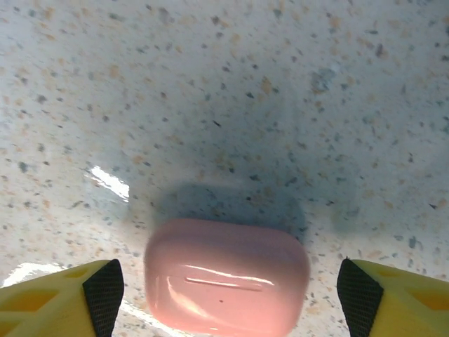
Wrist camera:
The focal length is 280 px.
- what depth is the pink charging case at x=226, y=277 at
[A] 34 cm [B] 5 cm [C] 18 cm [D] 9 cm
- [D] 9 cm
